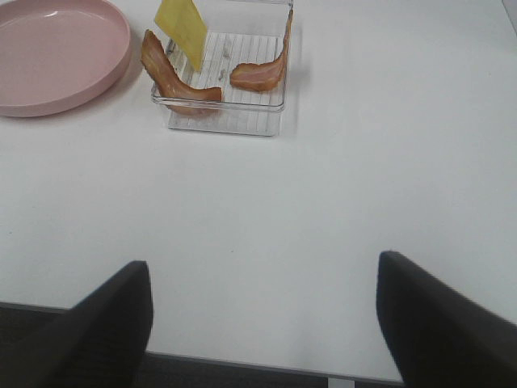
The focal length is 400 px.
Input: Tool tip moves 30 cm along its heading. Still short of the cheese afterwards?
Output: yes
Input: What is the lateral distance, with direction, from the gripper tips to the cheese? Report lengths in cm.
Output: 8.0 cm to the left
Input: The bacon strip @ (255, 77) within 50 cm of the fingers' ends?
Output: yes
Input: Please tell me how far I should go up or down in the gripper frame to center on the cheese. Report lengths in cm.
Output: 7.7 cm up
